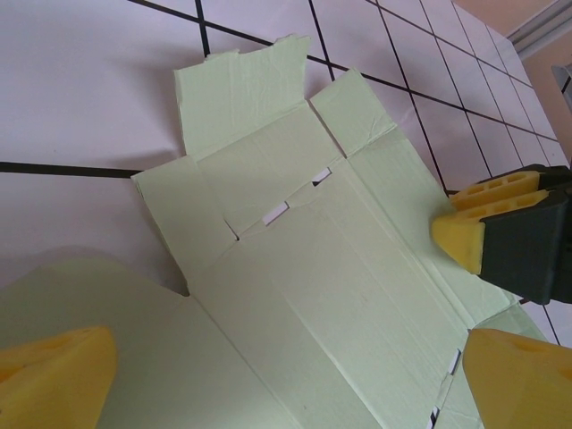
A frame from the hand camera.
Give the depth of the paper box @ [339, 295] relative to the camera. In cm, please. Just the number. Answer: 18.9
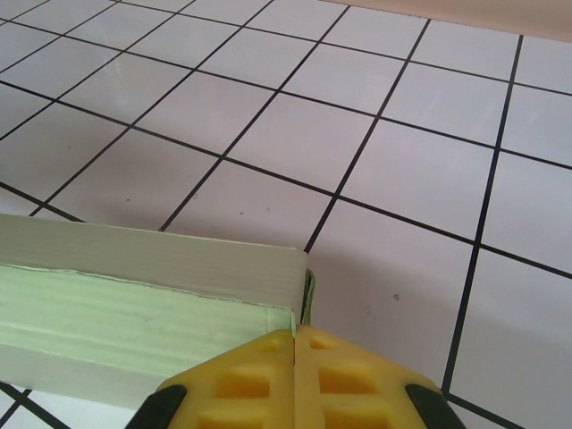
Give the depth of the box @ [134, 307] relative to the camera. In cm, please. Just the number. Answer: 9.7
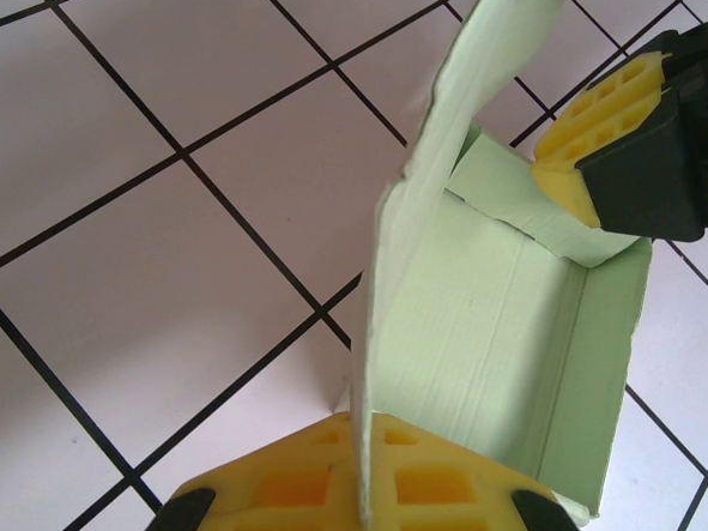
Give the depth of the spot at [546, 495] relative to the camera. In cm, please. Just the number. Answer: 6.3
